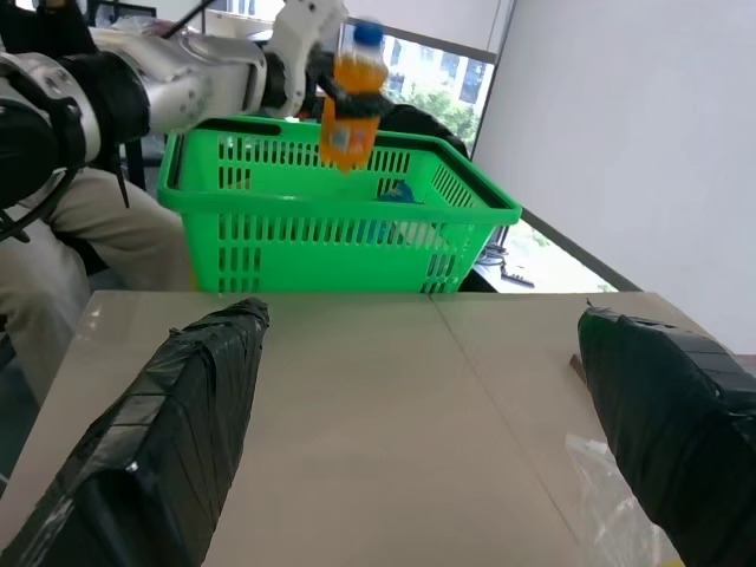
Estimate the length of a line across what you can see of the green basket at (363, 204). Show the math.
Real span ~ 37.2 cm
Edges: (162, 203), (519, 205)
Apparent span = sqrt((519 - 162)**2 + (205 - 203)**2) = 357 px
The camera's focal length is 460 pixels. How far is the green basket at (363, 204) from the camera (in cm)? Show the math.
Distance from the camera = focal length * real span / apparent span = 460 * 37.2 / 357 = 47.9 cm
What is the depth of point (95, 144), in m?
0.282
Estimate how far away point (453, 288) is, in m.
0.572
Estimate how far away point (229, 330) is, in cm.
8.3
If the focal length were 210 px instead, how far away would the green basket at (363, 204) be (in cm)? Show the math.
Distance from the camera = focal length * real span / apparent span = 210 * 37.2 / 357 = 21.9 cm
